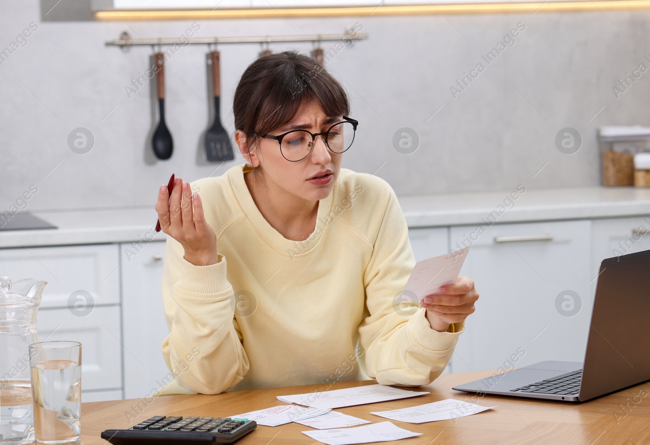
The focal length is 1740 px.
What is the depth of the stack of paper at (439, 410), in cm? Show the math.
Edges: (371, 412), (493, 407)
Actual size ≈ 28.1 cm
Size in pixels = √((493 - 371)² + (412 - 407)²) = 122 px
Distance from the camera = focal length · actual size / size in pixels = 1740 · 28.1 / 122 = 400.8 cm
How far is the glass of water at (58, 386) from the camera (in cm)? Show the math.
Edges: (55, 341), (55, 443)
Actual size ≈ 18.9 cm
Size in pixels = 443 - 341 = 102 px
Distance from the camera = focal length · actual size / size in pixels = 1740 · 18.9 / 102 = 322.4 cm
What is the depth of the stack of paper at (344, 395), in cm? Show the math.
Edges: (277, 398), (428, 392)
Actual size ≈ 37.6 cm
Size in pixels = √((428 - 277)² + (398 - 392)²) = 151 px
Distance from the camera = focal length · actual size / size in pixels = 1740 · 37.6 / 151 = 433.3 cm
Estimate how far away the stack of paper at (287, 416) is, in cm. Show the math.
Edges: (231, 418), (330, 409)
Actual size ≈ 22.8 cm
Size in pixels = √((330 - 231)² + (418 - 409)²) = 99 px
Distance from the camera = focal length · actual size / size in pixels = 1740 · 22.8 / 99 = 400.7 cm
